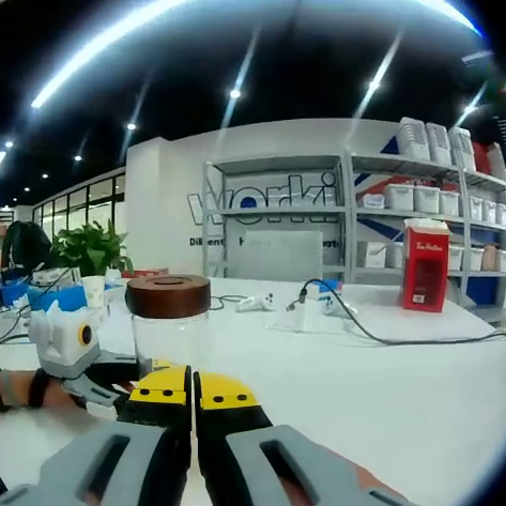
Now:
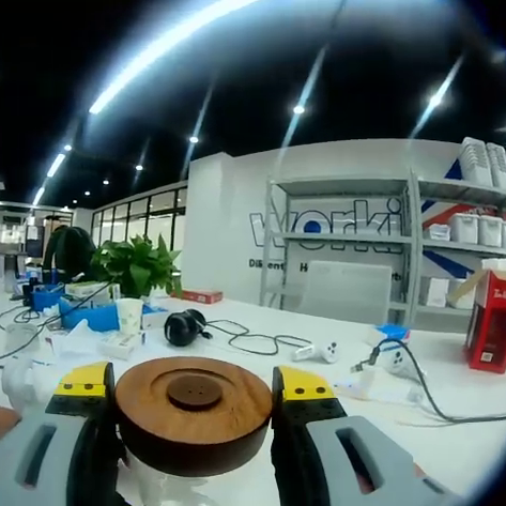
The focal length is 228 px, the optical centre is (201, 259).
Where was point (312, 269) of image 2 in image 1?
[251, 241]
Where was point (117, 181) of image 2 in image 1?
[55, 174]
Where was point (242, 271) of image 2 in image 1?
[183, 249]
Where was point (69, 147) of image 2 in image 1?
[9, 143]
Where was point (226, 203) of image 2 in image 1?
[164, 187]
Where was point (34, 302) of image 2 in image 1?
[3, 297]
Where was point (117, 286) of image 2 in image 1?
[77, 269]
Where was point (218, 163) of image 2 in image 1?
[155, 147]
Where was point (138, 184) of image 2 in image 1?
[76, 175]
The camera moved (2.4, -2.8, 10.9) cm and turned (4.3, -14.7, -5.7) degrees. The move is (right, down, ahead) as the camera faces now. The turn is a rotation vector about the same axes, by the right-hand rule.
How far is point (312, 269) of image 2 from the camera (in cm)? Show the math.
Same point in image 1: (251, 241)
Lens distortion: too large to triangulate
Depth by eye ≈ 102.1 cm
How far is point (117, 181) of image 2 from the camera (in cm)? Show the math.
Same point in image 1: (55, 174)
Lens distortion: too large to triangulate
Depth by eye ≈ 470.6 cm
